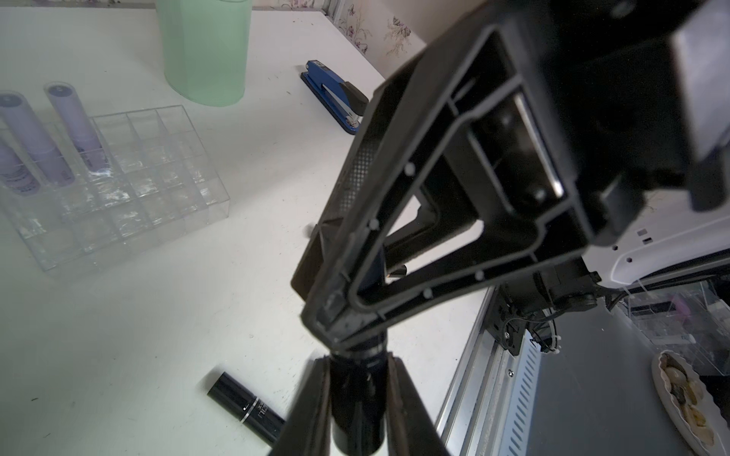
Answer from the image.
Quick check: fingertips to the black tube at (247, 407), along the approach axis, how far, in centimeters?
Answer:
Approx. 7.0 cm.
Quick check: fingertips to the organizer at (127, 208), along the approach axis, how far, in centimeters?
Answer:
Approx. 18.3 cm.
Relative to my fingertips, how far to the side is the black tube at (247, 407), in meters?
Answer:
0.099 m left.
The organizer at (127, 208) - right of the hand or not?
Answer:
Nope.
